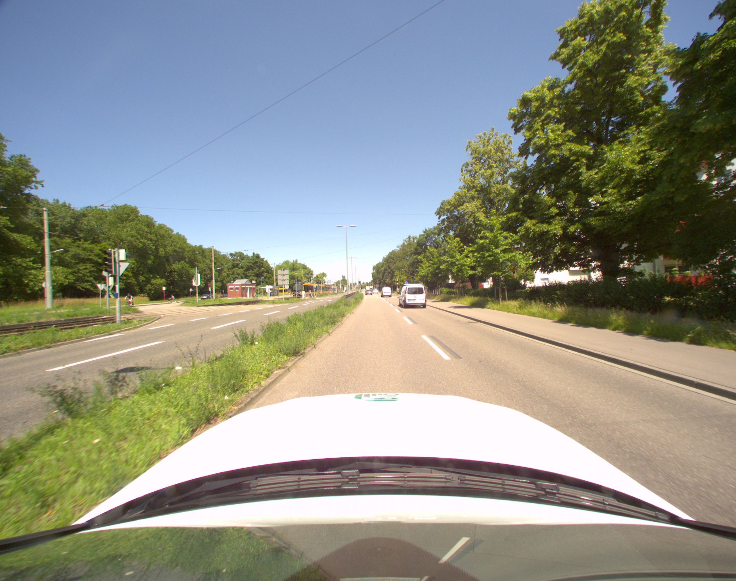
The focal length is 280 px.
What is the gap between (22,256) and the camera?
34.7 meters

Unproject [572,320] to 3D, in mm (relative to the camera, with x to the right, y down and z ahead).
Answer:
(7296, 1135, 10059)

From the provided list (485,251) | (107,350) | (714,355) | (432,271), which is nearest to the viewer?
(714,355)

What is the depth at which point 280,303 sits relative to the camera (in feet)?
113

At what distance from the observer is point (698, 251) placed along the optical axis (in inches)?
373

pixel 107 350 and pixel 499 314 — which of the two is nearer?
pixel 107 350

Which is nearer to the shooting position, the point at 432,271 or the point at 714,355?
the point at 714,355

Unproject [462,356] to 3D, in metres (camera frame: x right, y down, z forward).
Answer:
(2.00, 1.50, 6.20)

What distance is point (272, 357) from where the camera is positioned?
5618mm

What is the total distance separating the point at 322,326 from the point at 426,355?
13.3 ft

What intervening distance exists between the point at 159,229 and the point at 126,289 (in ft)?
54.8

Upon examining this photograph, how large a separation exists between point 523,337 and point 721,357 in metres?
3.77

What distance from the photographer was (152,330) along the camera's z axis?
12359 mm

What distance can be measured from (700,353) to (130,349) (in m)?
13.7

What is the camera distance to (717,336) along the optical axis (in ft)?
19.9

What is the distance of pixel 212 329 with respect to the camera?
11.7 m

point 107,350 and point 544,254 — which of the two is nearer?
point 107,350

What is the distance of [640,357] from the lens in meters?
5.33

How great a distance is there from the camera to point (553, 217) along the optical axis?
17216mm

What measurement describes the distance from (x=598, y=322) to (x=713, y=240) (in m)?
4.39

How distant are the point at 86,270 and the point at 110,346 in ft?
196

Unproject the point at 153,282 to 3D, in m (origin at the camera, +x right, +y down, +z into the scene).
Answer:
(-51.08, -1.40, 64.12)

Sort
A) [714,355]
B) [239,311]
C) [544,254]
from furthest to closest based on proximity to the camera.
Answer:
[239,311]
[544,254]
[714,355]
